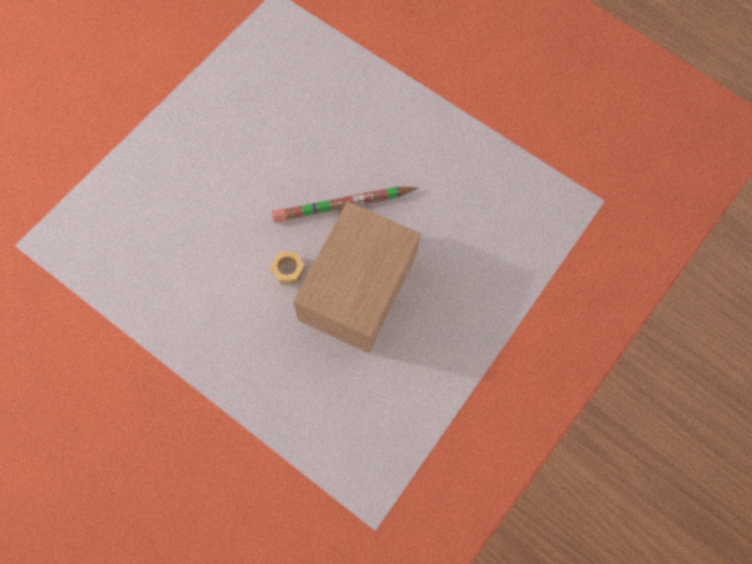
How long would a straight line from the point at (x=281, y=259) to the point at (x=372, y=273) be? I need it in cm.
7.0 cm

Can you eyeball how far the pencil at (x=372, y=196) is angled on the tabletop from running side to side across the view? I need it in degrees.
13 deg

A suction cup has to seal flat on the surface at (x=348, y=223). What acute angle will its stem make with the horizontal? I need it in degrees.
90 deg

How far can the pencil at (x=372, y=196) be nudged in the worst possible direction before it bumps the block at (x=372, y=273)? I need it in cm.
1.3 cm

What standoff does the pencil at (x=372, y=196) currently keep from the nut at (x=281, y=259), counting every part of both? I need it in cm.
2.4 cm

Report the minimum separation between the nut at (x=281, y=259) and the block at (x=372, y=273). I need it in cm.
1.2 cm

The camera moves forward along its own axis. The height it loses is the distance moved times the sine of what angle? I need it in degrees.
70 deg

